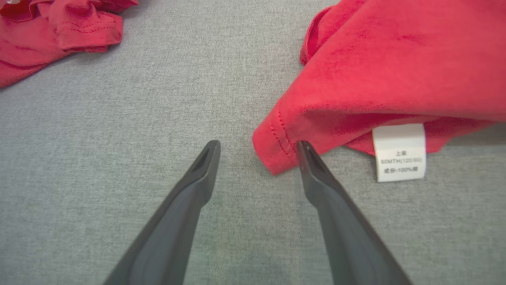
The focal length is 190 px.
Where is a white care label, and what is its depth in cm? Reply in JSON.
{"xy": [399, 152], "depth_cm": 10.4}
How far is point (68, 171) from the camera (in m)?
0.12
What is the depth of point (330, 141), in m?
0.11
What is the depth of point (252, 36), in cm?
15.9
